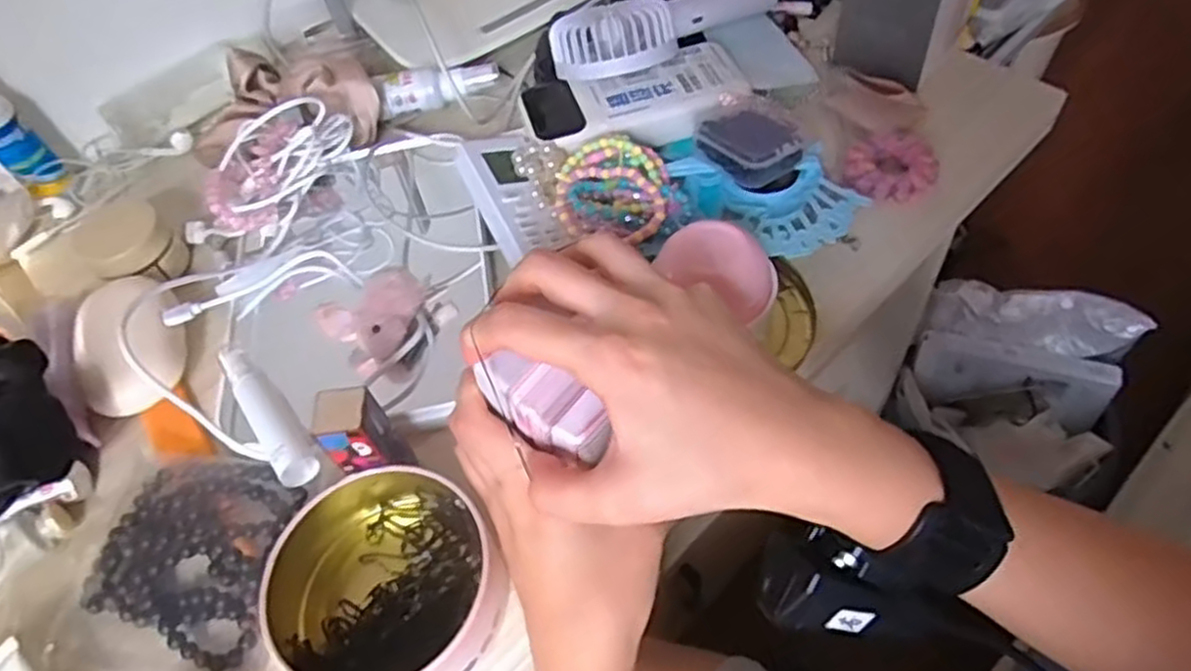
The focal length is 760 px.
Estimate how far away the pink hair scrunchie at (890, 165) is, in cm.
45.8
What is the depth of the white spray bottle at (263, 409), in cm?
38.4
